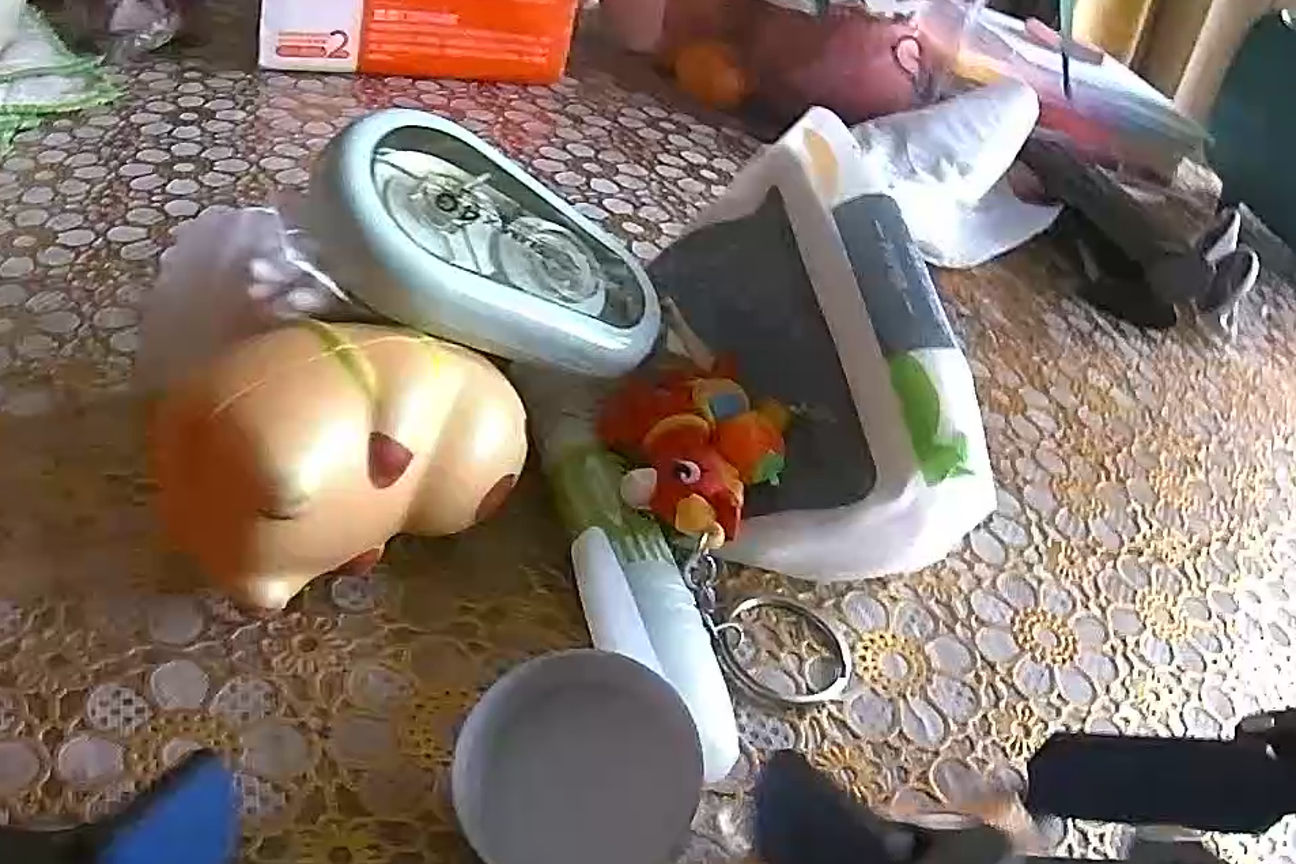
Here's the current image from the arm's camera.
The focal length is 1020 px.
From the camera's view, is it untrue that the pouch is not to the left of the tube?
No.
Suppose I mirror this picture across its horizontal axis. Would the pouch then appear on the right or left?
Right.
